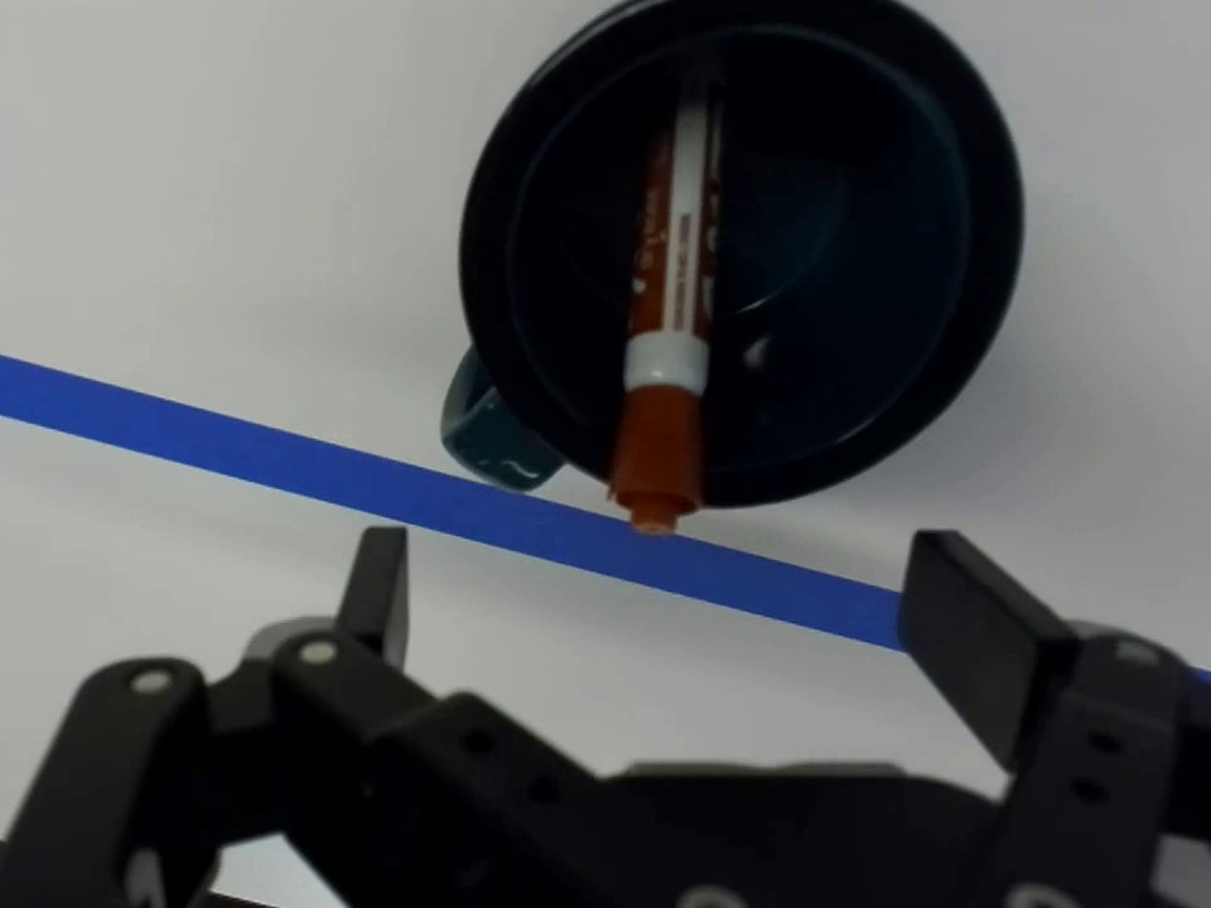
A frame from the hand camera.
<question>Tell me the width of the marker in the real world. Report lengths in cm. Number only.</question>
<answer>1.7</answer>
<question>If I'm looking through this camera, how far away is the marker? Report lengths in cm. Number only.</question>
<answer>19.2</answer>
